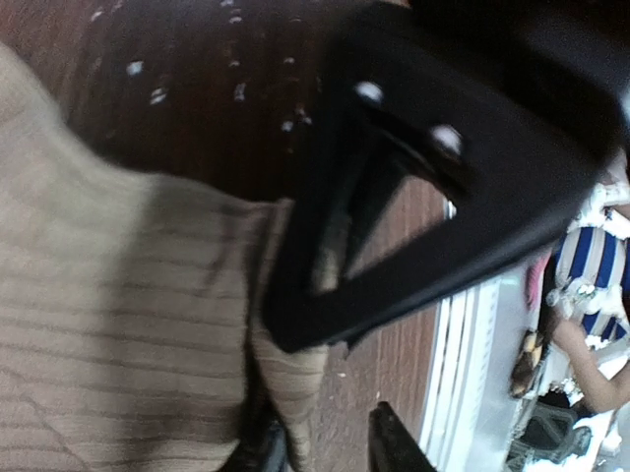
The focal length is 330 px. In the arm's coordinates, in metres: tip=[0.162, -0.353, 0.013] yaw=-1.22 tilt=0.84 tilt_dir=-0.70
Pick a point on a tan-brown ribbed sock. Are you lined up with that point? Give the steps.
Tan-brown ribbed sock: pixel (128, 265)
Going straight down, the gripper lands at: (296, 400)
Error right in the picture ≈ -0.050 m
Error up in the picture ≈ 0.049 m
Picture right, in the arm's axes = (cos(yaw), sin(yaw)) = (cos(-1.22), sin(-1.22)) = (0.344, -0.939)
Picture up, in the arm's axes = (-sin(yaw), cos(yaw)) = (0.939, 0.344)
Move = error right × picture right + error up × picture up = -0.050 × (0.344, -0.939) + 0.049 × (0.939, 0.344) = (0.029, 0.064) m
Target = tip + move = (0.162, -0.353) + (0.029, 0.064) = (0.191, -0.289) m
Distance to move = √(0.029² + 0.064²) = 0.070 m
Lined up (within 0.02 m)? 0.070 ≥ 0.02, so no
